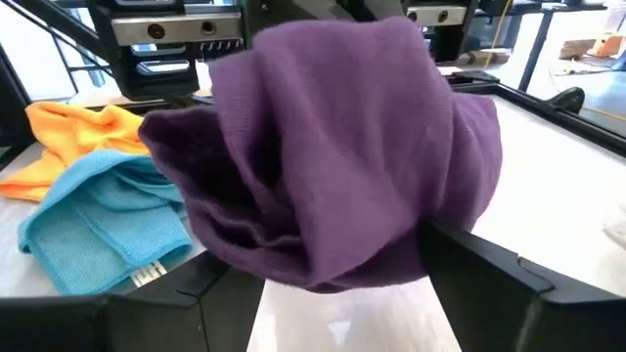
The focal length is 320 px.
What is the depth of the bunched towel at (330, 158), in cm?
8.0
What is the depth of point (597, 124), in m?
0.42
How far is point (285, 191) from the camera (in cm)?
7.4
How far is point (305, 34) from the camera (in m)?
0.07
